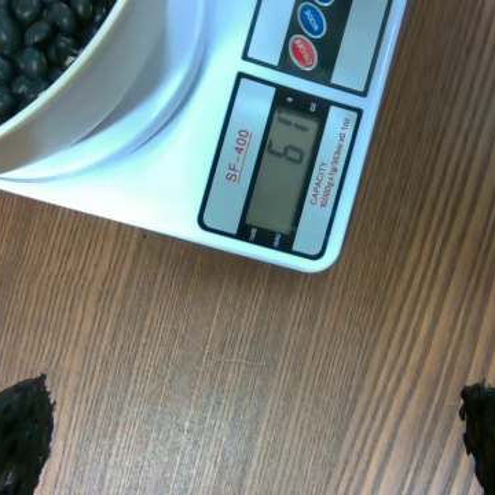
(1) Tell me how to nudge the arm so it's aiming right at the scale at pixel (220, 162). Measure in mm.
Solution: left: 20 / up: 22
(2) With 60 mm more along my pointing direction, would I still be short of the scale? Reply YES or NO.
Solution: YES
